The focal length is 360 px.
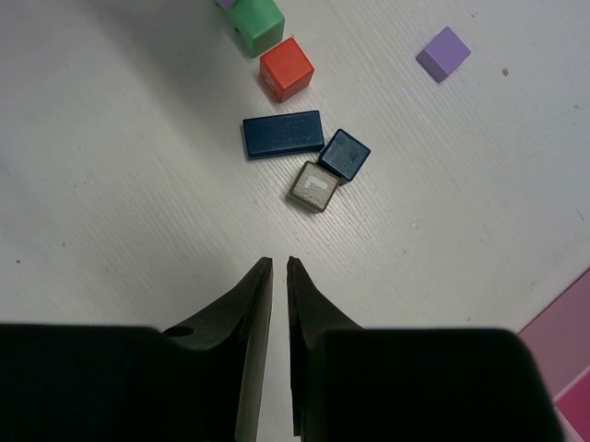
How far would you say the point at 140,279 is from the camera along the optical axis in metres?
0.279

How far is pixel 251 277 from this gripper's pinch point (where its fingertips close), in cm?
2.9

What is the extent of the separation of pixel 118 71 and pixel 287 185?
0.157 meters

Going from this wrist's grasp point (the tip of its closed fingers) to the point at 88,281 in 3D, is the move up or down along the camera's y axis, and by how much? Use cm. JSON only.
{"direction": "down", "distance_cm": 2.6}

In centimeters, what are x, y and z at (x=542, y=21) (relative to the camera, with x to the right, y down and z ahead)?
(21.8, -18.1, 31.5)

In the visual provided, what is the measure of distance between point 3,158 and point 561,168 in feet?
1.506

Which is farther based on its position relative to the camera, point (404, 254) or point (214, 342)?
point (404, 254)

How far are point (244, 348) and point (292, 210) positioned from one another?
0.700 ft

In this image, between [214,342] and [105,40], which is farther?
[105,40]

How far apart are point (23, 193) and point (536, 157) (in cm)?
42.1

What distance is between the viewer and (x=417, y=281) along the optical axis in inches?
11.93

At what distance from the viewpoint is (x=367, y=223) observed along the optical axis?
0.979 ft

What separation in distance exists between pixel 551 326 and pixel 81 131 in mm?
407

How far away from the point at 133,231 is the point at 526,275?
0.333 m

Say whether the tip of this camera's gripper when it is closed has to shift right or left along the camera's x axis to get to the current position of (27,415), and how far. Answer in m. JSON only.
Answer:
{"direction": "left", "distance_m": 0.016}

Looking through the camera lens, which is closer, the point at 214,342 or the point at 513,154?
the point at 214,342

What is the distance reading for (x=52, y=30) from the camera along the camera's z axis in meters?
0.271

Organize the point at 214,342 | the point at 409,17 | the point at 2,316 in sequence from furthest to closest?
the point at 409,17 → the point at 2,316 → the point at 214,342

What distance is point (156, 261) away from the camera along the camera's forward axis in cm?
28.0

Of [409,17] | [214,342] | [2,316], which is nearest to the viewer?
[214,342]

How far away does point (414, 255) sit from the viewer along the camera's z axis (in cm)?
30.3

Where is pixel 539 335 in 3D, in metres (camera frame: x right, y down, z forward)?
(0.202, 0.090, 0.295)

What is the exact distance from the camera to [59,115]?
272 millimetres

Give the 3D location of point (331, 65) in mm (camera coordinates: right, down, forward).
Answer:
(30, -132, 295)

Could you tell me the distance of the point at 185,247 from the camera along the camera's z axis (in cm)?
28.3

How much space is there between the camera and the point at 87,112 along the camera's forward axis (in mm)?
274

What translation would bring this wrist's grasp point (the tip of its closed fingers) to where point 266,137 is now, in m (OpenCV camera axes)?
(-0.015, -0.084, 0.126)
